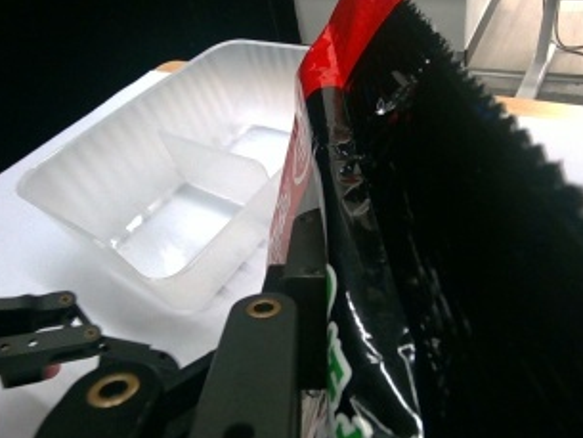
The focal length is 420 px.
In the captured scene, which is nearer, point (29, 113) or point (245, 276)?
point (245, 276)

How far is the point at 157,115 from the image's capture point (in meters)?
0.381

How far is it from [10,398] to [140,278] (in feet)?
0.412

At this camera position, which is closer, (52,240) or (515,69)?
(52,240)

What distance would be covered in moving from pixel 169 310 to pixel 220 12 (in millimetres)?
1365

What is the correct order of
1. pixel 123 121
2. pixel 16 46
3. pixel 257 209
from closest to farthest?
pixel 257 209 < pixel 123 121 < pixel 16 46

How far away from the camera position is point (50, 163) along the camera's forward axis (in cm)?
32.7

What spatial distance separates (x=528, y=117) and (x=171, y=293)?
13.70 inches

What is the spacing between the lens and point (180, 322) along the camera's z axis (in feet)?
1.010

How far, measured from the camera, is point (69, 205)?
13.48 inches

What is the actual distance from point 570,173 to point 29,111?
1.112 m

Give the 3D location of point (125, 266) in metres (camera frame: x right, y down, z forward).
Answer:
(-0.109, 0.032, 0.287)

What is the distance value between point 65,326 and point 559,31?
6.644 ft

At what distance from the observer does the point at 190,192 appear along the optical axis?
1.332 feet

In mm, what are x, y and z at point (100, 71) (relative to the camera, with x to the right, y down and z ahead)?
(-506, -393, 1155)

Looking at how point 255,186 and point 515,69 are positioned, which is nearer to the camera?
point 255,186

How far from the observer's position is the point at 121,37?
118.7 centimetres

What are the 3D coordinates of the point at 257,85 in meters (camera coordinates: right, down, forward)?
(-0.035, -0.139, 0.435)

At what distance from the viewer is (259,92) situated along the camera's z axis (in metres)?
0.442

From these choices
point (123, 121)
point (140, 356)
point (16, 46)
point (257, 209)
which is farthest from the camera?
point (16, 46)

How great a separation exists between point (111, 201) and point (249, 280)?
146mm

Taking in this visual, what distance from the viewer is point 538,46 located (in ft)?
4.745

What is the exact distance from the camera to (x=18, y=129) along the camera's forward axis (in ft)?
3.309
